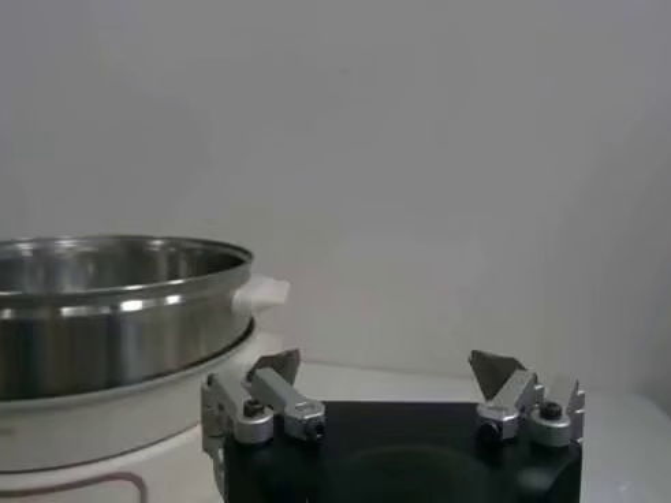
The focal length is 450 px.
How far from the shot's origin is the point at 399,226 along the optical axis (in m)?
0.67

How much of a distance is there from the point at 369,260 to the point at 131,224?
405mm

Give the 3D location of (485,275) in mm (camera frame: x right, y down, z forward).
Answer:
(227, 36, 660)

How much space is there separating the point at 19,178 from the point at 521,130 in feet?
2.71

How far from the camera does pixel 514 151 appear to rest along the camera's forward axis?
62.2 centimetres

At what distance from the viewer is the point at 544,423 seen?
0.14 m

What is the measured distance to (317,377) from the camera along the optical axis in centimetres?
66.5

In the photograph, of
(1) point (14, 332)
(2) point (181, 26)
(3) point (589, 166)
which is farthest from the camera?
(2) point (181, 26)

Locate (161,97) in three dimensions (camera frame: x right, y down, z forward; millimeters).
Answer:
(-271, -241, 720)

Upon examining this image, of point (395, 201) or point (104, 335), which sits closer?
point (104, 335)

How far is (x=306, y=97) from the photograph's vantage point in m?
0.67

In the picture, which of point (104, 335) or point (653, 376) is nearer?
point (104, 335)

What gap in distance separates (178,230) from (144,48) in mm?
285

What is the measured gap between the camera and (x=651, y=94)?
57.4 cm

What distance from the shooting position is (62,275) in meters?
0.46

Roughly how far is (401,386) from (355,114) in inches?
16.20

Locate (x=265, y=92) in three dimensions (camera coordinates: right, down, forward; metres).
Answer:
(-0.104, -0.240, 0.683)

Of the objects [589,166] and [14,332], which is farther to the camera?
[589,166]

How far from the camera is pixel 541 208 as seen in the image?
2.064 ft

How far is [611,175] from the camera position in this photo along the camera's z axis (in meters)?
0.60

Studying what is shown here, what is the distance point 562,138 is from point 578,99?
56 millimetres

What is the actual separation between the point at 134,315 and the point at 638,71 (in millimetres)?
668

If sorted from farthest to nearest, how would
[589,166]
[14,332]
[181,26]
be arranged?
[181,26] → [589,166] → [14,332]
